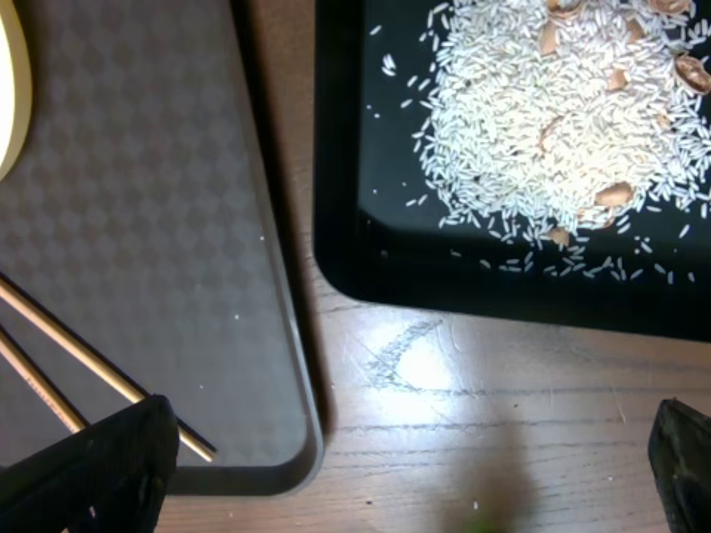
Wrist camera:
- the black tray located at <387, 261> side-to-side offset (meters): left 0.012
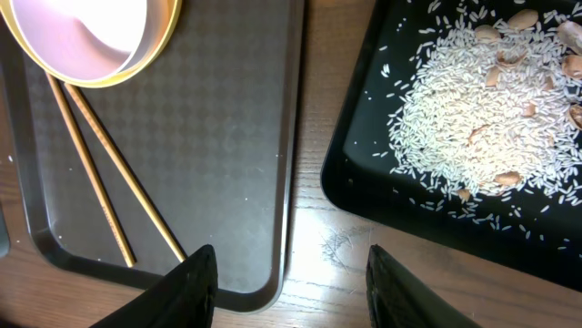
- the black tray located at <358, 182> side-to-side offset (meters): right 0.059
